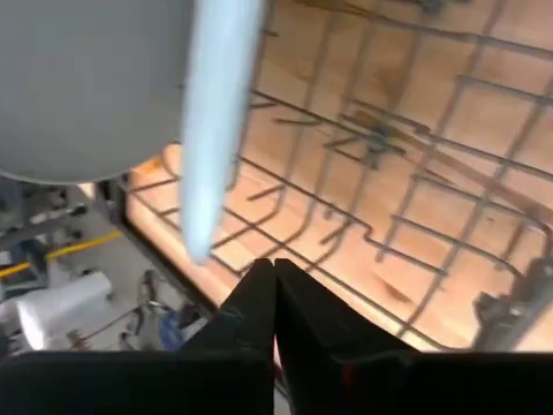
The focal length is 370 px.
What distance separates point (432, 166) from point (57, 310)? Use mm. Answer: My estimate is 2819 mm.
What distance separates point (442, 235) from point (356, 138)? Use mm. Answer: My estimate is 107 mm.
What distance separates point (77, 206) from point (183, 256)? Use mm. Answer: My estimate is 2519 mm.
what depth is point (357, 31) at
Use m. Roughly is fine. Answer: It's 0.30 m away.
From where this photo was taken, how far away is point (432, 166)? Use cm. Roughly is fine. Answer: It's about 30 cm away.
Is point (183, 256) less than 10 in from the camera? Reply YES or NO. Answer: NO
